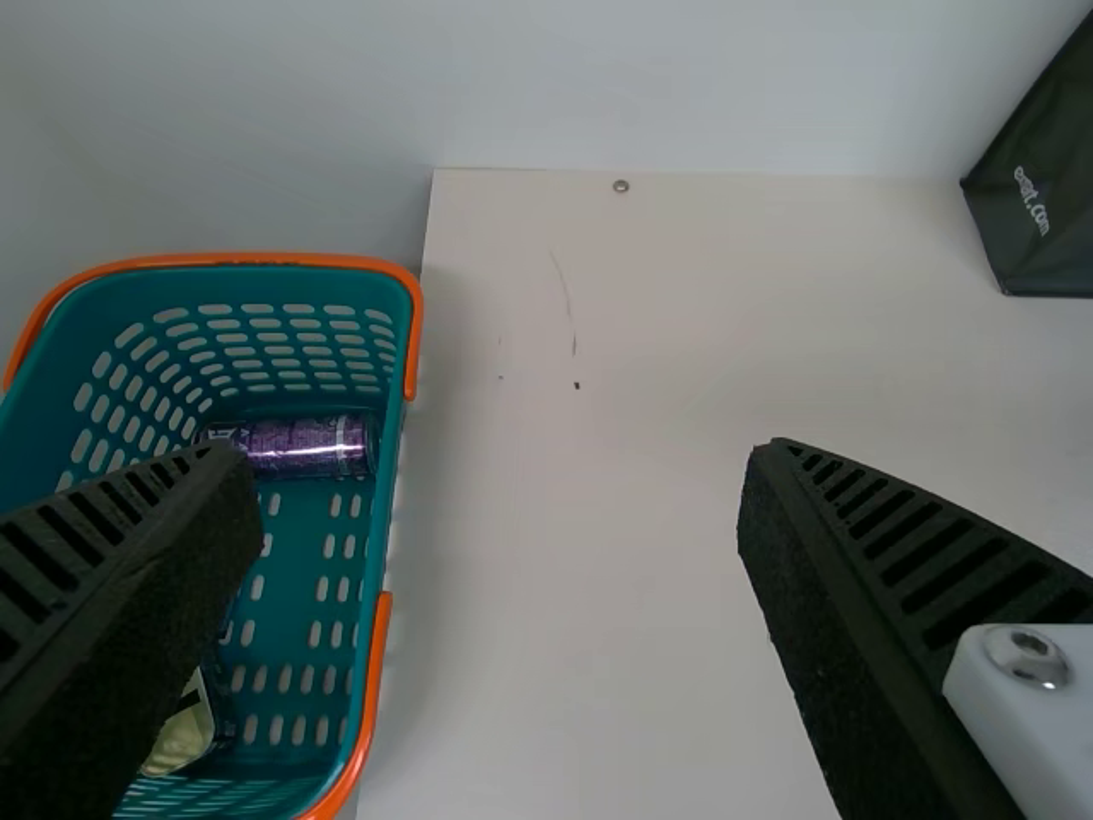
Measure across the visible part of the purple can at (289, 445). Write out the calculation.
True size ≈ 4.9 cm
Edge pixels: (289, 420), (290, 476)
Apparent size = √((290 - 289)² + (476 - 420)²) = 56 px
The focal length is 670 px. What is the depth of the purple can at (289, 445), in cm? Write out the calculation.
Depth = focal length · true size / apparent size = 670 · 4.9 / 56 = 58.6 cm
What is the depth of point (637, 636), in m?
0.420
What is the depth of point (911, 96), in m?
0.532
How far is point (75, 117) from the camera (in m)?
0.558
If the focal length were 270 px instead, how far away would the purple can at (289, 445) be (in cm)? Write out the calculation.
Depth = focal length · true size / apparent size = 270 · 4.9 / 56 = 23.6 cm
